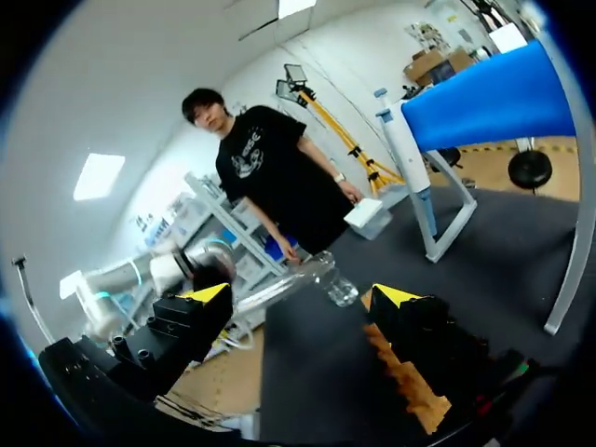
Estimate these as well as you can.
Judging from the image, how far is the surface at column 298, row 51 from the surface at column 388, row 115 (millimetres)? Answer: ~2864 mm
How far off is the surface at column 384, row 119 from whoever took this picture (millimetres)? Answer: Depth: 213 mm.
Depth-wise, the surface at column 171, row 110 or the surface at column 388, row 115: which comes first? Answer: It looks like the surface at column 388, row 115 is nearer.
So how far away from us is the surface at column 298, row 51 in this picture (millimetres)? Answer: Approximately 2030 mm.
Please compare the surface at column 427, row 286 and the surface at column 378, row 237 and say which is nearer to the camera. Answer: The surface at column 427, row 286, it seems.
In three-dimensional space, how far apart are the surface at column 384, row 119 and the surface at column 310, row 60 (millimetres)? Answer: Best guess: 2751 mm.
Determine whether the surface at column 310, row 60 is positioned at a distance of less than 1000 mm from the camera. Reply YES or NO. Answer: NO.
